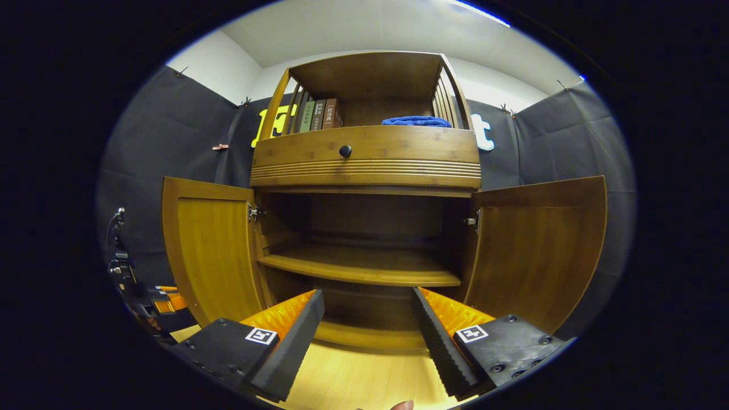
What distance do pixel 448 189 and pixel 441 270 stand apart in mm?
262

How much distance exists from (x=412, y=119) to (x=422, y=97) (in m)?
0.462

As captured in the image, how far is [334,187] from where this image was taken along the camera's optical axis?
38.2 cm

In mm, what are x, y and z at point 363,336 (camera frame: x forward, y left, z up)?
(486, 10, -499)

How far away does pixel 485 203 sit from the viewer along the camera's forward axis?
0.295 metres

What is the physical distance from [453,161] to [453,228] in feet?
0.906

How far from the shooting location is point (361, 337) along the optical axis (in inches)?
18.98

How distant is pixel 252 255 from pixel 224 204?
0.583 feet

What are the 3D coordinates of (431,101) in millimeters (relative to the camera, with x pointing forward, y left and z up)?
(722, -332, 615)

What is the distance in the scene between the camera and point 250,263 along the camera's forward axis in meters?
0.397

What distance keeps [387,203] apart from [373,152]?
448mm

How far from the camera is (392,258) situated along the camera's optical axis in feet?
1.894

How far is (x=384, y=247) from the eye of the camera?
73.2 centimetres

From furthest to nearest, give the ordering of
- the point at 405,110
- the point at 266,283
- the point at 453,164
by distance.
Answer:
the point at 405,110 > the point at 266,283 > the point at 453,164

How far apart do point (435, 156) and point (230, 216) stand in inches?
18.78

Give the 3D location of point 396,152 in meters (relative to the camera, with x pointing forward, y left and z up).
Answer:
(0.353, -0.062, 0.132)

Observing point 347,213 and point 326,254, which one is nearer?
point 326,254

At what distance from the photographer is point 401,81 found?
0.593 metres

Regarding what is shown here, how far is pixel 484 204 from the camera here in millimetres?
300

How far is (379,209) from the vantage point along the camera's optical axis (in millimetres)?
793

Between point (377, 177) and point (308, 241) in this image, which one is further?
point (308, 241)

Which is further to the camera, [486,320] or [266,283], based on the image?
[266,283]

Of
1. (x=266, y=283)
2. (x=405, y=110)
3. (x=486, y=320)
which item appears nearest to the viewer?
(x=486, y=320)
